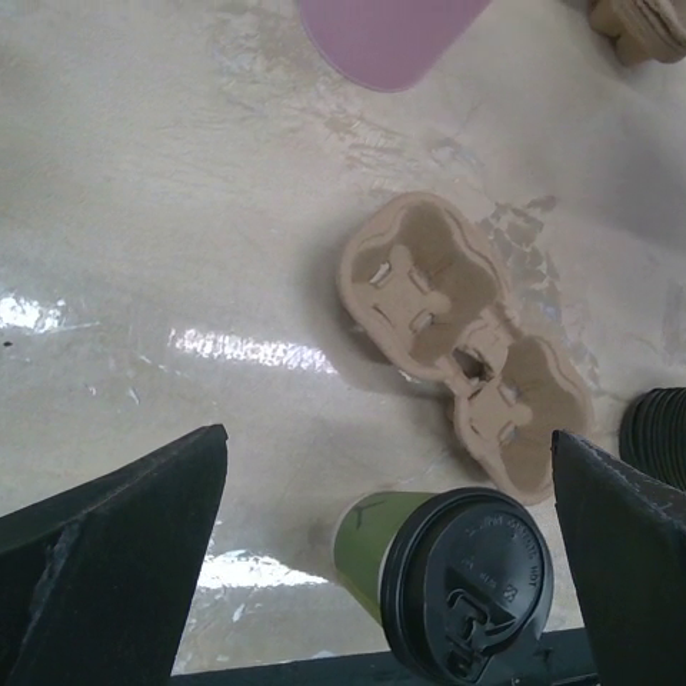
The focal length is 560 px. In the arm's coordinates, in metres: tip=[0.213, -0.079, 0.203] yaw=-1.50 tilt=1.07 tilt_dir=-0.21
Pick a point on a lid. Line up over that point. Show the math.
Lid: at (468, 572)
Going straight down, the gripper lands at: (244, 438)
Gap right in the image ≈ 0.078 m
Gap up in the image ≈ -0.058 m
Image right, in the arm's axes = (cos(yaw), sin(yaw)) = (cos(-1.50), sin(-1.50)) = (0.071, -0.997)
Image up, in the arm's axes = (-sin(yaw), cos(yaw)) = (0.997, 0.071)
Move = gap right * image right + gap up * image up = 0.078 * (0.071, -0.997) + (-0.058) * (0.997, 0.071) = (-0.052, -0.082) m
Target = tip + move = (0.213, -0.079) + (-0.052, -0.082) = (0.161, -0.161) m
Distance to move = sqrt((-0.052)^2 + (-0.082)^2) = 0.097 m
Lined up to begin with (within 0.02 m)? 0.097 >= 0.02, so no
